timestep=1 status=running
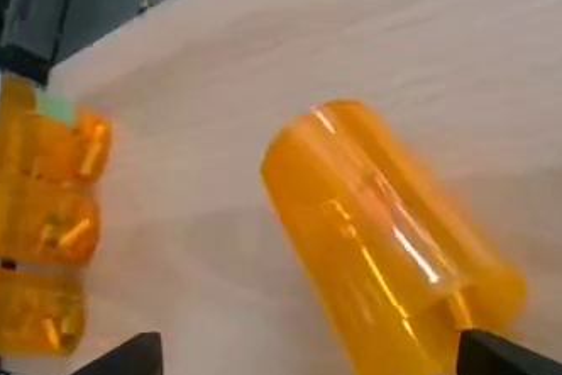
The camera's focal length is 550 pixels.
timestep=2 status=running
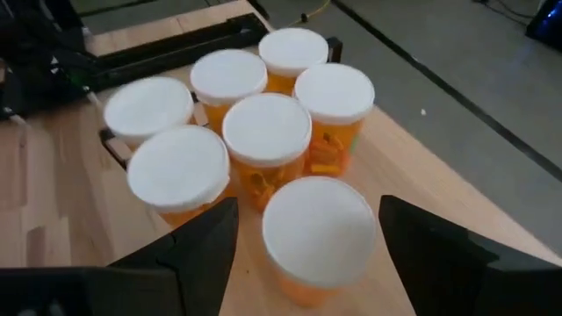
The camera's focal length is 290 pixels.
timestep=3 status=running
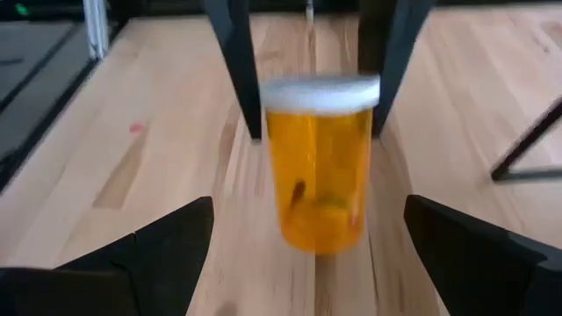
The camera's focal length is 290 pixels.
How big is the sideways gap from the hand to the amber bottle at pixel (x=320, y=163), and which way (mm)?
About 4 mm right.

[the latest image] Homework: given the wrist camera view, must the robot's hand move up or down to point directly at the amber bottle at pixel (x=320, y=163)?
Up in the wrist-cam view.

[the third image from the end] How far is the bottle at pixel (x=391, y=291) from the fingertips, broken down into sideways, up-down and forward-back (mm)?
Looks like 18 mm right, 5 mm up and 18 mm forward.

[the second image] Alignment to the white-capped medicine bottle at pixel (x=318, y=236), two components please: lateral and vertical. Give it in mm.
Shift 1 mm right and 11 mm down.

